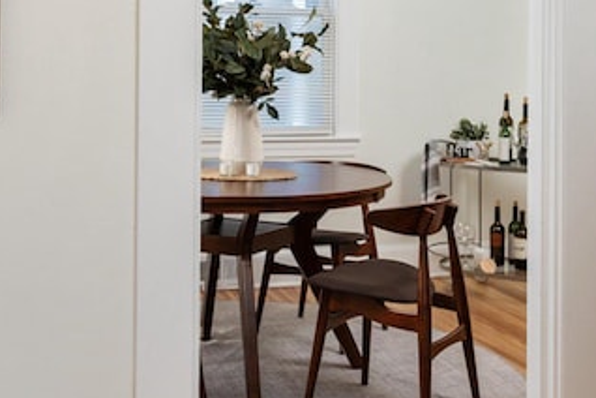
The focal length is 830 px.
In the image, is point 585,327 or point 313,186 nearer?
point 585,327

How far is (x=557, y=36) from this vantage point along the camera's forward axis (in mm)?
1975

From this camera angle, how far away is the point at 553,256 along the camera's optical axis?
203 cm

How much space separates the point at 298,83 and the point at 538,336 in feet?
10.8

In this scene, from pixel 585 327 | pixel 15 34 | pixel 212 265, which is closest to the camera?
pixel 15 34

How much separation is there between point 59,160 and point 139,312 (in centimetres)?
33

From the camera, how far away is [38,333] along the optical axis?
5.20ft

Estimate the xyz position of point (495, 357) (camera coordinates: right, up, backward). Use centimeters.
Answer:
(88, -70, -378)

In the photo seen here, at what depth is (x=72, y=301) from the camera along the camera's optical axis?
160cm

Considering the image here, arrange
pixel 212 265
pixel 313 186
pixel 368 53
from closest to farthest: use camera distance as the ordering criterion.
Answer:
pixel 313 186
pixel 212 265
pixel 368 53

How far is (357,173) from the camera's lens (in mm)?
3626

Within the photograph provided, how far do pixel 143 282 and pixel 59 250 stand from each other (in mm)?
170

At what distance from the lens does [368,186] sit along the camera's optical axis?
10.4 ft

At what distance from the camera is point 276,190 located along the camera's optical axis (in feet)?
9.68

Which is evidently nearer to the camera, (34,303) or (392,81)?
(34,303)

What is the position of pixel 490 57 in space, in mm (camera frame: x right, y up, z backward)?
(1274, 939, -5437)

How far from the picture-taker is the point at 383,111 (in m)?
5.25

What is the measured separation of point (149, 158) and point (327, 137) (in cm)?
362

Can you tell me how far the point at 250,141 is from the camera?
3.32 meters

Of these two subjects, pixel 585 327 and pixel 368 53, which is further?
pixel 368 53

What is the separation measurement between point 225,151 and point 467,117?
253 centimetres

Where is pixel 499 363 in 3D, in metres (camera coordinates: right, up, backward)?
(0.88, -0.71, -3.70)

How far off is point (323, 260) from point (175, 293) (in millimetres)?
2313
